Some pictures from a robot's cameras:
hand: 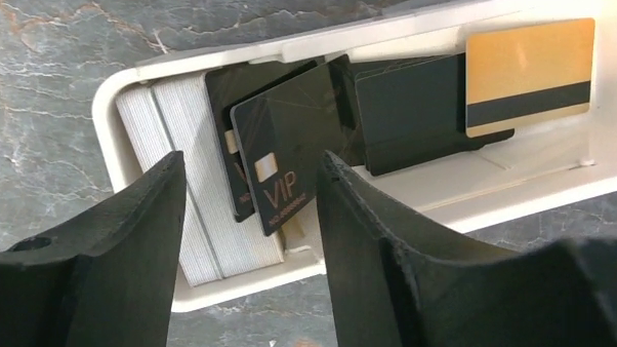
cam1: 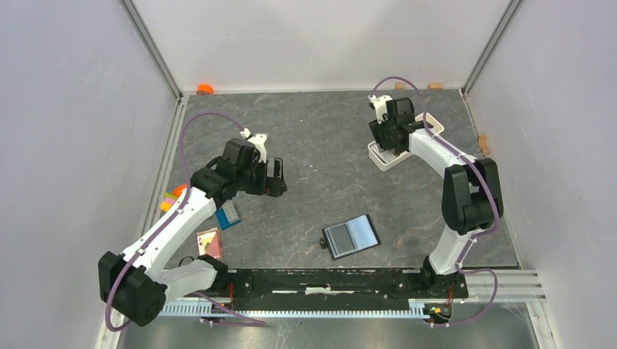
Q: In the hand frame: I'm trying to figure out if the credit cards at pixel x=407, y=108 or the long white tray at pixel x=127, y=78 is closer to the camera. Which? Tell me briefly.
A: The long white tray is nearer the lens.
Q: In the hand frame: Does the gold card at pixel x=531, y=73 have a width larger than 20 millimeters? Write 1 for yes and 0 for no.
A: 1
